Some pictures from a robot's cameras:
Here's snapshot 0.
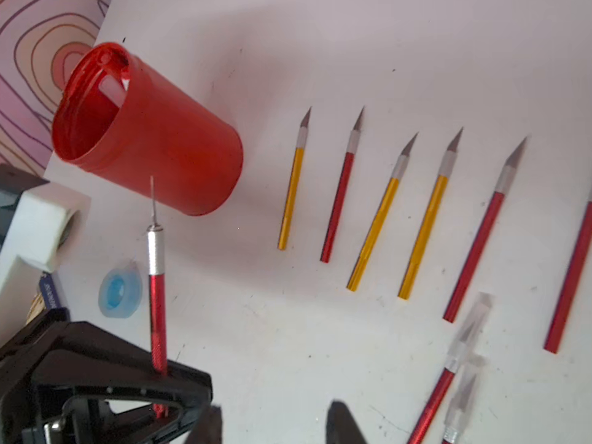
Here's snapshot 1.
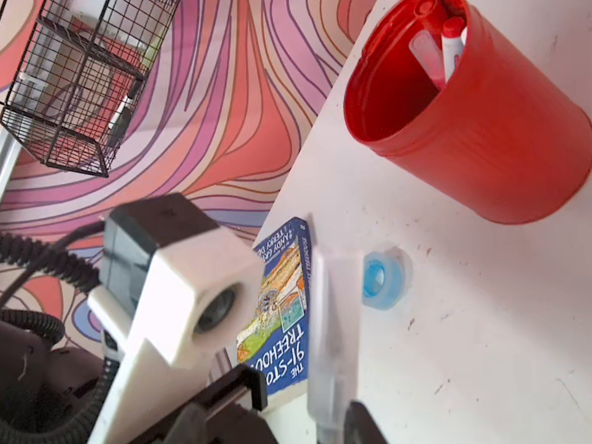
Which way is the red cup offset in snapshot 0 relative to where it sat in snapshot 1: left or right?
left
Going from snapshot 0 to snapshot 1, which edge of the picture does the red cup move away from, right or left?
left
